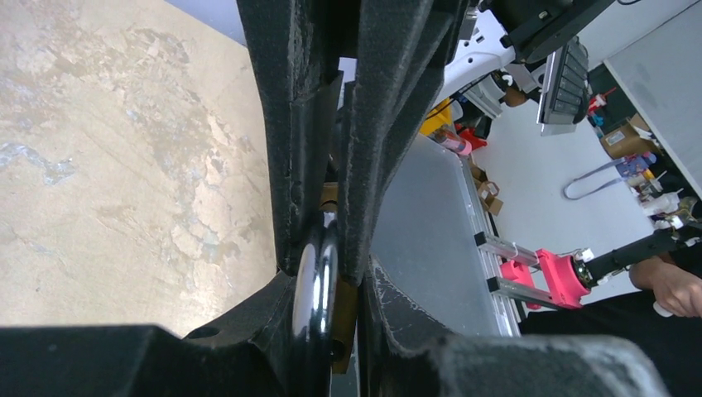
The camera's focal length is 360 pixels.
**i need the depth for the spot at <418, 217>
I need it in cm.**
73.5 cm

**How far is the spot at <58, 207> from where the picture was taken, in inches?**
13.2 in

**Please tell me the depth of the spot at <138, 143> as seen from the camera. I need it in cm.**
41.6 cm

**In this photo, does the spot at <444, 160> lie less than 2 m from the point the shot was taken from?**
yes

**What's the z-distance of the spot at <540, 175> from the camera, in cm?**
265.3 cm

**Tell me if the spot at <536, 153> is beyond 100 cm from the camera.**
yes

